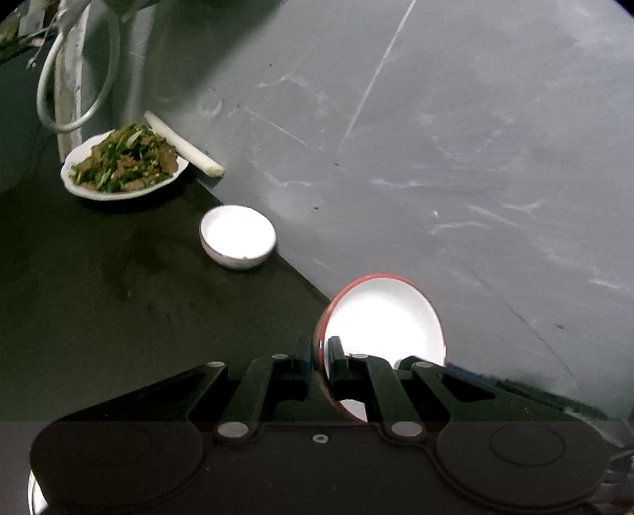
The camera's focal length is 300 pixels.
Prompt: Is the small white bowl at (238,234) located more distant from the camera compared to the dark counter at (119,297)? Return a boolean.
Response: true

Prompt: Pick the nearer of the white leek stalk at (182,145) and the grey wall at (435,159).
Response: the grey wall

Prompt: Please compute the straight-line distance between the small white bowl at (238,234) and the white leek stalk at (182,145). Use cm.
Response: roughly 16.8cm

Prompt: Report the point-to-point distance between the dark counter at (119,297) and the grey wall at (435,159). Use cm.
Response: roughly 31.2cm

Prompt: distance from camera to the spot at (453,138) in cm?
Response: roughly 19.1cm

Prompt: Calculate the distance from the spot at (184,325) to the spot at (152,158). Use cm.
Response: roughly 22.1cm

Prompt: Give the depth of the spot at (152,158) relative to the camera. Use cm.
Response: roughly 31.4cm

